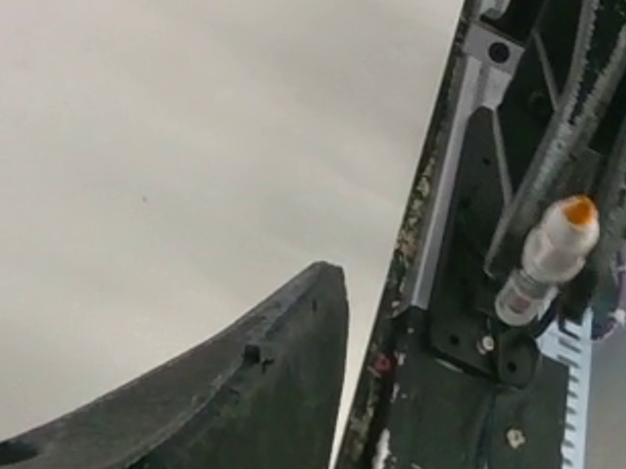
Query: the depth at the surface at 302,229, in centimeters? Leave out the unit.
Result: 51
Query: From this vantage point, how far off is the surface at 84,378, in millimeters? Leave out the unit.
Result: 420
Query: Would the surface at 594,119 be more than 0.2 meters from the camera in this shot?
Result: no
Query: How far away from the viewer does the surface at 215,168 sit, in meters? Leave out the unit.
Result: 0.50
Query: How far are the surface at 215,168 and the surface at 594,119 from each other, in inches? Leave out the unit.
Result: 14
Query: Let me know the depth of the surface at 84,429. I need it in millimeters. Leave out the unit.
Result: 87
